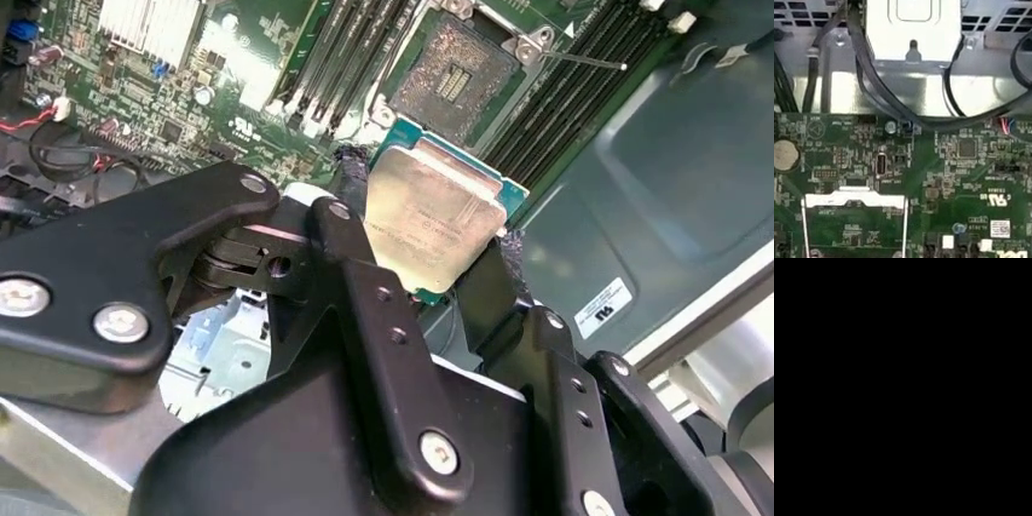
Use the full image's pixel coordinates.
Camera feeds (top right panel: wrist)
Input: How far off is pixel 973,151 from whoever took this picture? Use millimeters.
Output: 316 mm
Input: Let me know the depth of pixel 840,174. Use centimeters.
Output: 30.7 cm
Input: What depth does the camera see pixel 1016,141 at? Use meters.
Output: 0.320 m
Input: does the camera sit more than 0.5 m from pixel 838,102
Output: no
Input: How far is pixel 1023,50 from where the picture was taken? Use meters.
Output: 0.349 m
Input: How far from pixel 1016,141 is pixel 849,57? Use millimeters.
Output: 131 mm
